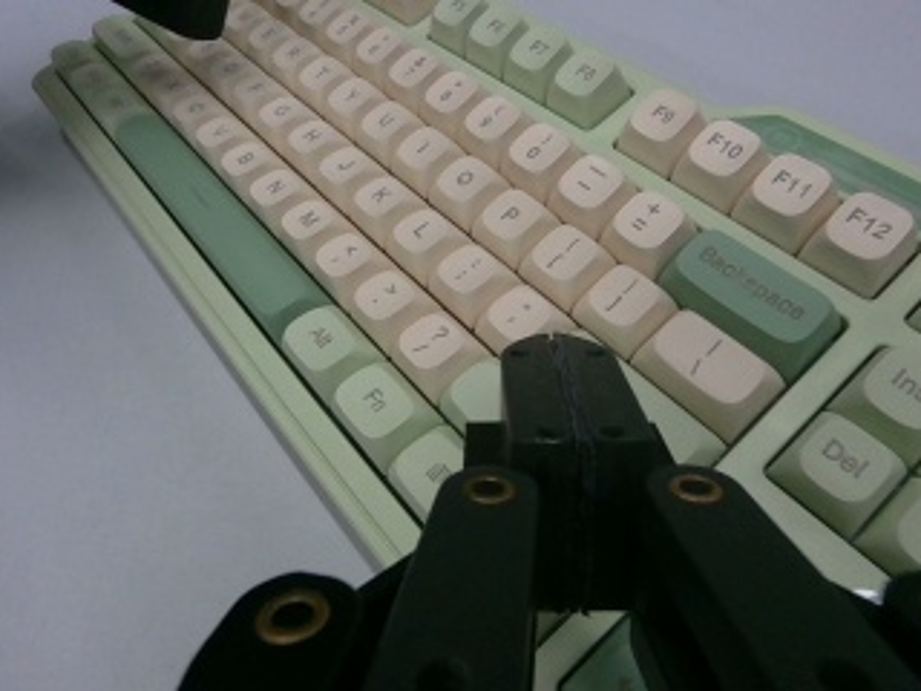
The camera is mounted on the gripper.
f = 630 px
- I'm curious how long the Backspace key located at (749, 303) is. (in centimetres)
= 3.5
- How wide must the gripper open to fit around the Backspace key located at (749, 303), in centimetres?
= 1.8
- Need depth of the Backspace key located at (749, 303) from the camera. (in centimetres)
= 13.1
